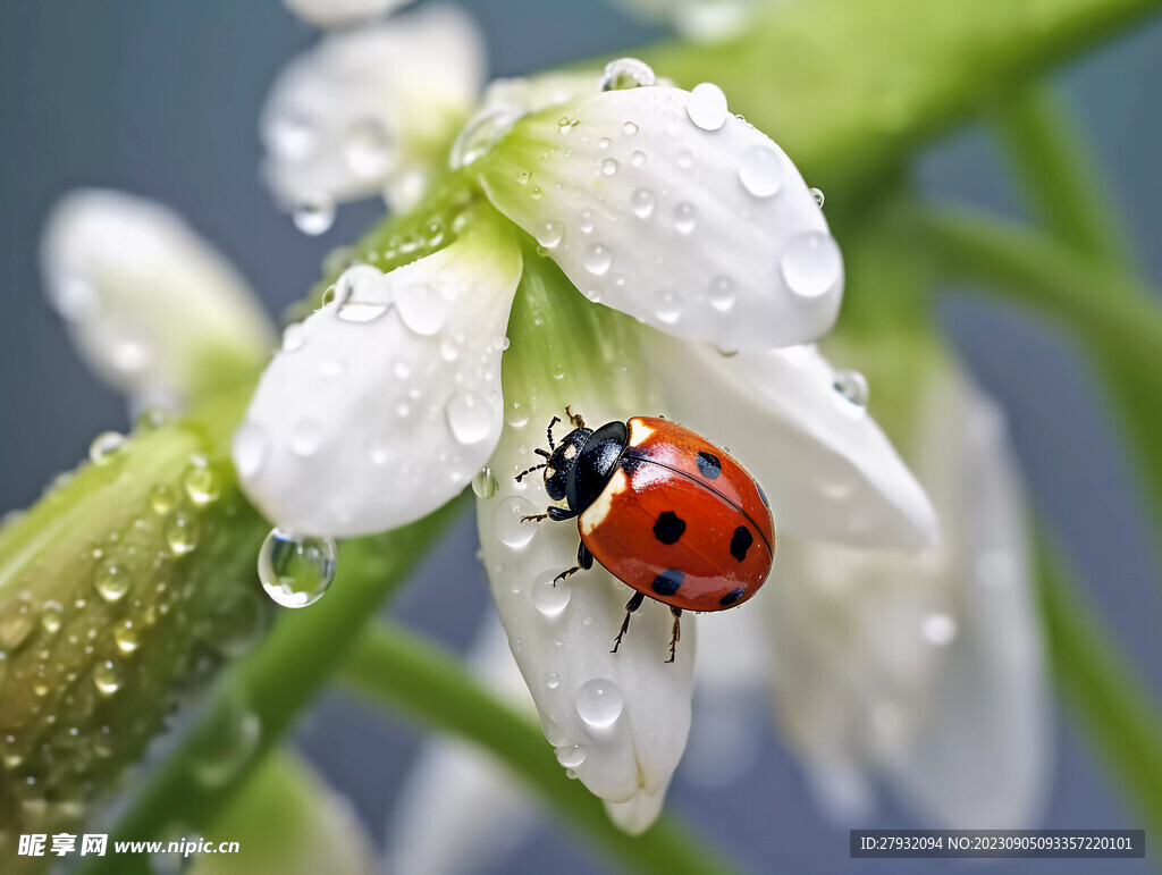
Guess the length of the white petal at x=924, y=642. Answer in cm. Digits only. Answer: 1.9
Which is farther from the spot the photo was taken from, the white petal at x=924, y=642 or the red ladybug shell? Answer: white petal
